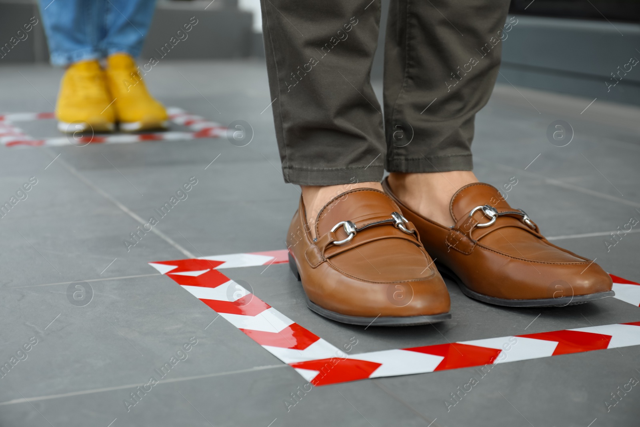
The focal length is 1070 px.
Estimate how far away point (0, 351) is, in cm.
90.7
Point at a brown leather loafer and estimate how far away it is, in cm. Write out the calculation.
Location: (505, 255)
Edge pixels: (383, 185), (611, 295)
Span in the image = √((611 - 383)² + (295 - 185)²) = 253 px
Actual span ≈ 24.7 cm
Depth = focal length × actual span / span in the image = 1070 × 24.7 / 253 = 104.5 cm
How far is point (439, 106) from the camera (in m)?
1.111
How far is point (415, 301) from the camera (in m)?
0.943
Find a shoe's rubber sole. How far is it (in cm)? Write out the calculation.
Location: (524, 302)
Edge pixels: (438, 270), (613, 295)
Span in the image = √((613 - 438)² + (295 - 270)²) = 177 px
Actual span ≈ 16.6 cm
Depth = focal length × actual span / span in the image = 1070 × 16.6 / 177 = 100.4 cm
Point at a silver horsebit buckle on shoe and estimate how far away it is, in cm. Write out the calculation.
Location: (355, 230)
Edge pixels: (331, 231), (408, 221)
Span in the image = √((408 - 331)² + (231 - 221)²) = 78 px
Actual span ≈ 7.4 cm
Depth = focal length × actual span / span in the image = 1070 × 7.4 / 78 = 101.5 cm
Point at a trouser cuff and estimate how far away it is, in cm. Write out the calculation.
Location: (333, 175)
Edge pixels: (285, 177), (383, 173)
Span in the image = √((383 - 285)² + (177 - 173)²) = 98 px
Actual span ≈ 9.7 cm
Depth = focal length × actual span / span in the image = 1070 × 9.7 / 98 = 105.9 cm
